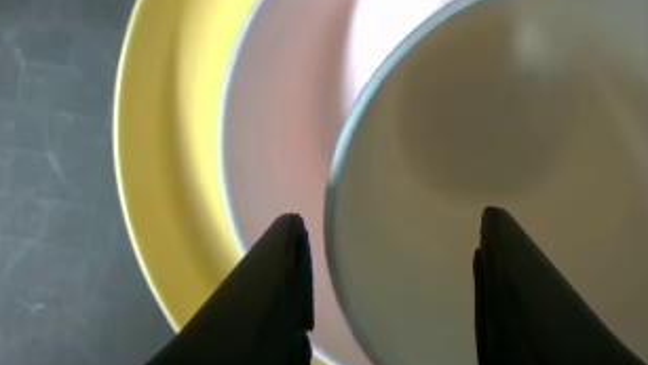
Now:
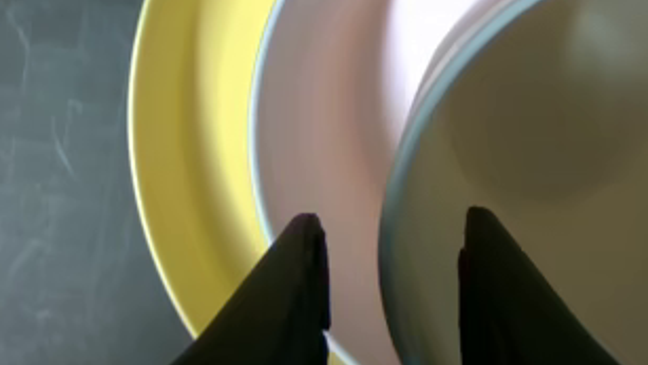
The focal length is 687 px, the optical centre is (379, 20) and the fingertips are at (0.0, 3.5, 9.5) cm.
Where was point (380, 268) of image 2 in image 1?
[327, 257]
